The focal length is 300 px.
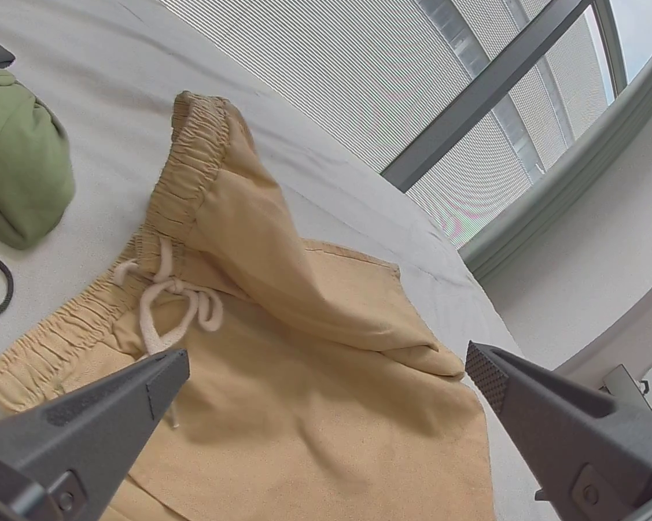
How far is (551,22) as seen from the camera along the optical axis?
36.94 inches

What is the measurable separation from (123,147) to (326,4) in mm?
1057

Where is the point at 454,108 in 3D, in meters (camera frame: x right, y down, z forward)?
(0.636, -0.715, 1.267)

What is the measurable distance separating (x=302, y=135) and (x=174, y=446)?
0.727 metres

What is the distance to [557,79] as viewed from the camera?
1.175 meters

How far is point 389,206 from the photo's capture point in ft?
3.059

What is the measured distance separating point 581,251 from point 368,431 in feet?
6.880

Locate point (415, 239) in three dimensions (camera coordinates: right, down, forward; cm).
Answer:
(27.2, -5.9, 90.0)

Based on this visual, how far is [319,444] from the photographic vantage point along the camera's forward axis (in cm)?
21.2

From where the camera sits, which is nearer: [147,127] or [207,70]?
[147,127]

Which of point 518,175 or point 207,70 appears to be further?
point 518,175

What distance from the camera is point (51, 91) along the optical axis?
19.2cm

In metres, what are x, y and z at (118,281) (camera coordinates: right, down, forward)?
(-0.128, 0.018, 0.166)

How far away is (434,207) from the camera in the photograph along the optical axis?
1.604 meters

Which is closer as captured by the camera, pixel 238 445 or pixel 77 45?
pixel 238 445

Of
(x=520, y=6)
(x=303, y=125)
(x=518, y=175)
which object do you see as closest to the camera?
(x=303, y=125)

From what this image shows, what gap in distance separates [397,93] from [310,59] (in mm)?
438

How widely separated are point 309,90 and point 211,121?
1.120 meters

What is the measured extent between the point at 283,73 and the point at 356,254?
3.057 feet

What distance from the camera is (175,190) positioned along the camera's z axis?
0.508 ft

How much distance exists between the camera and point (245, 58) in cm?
93.8

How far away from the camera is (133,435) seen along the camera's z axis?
0.063 m

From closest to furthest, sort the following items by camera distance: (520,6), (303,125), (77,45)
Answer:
(77,45) → (303,125) → (520,6)
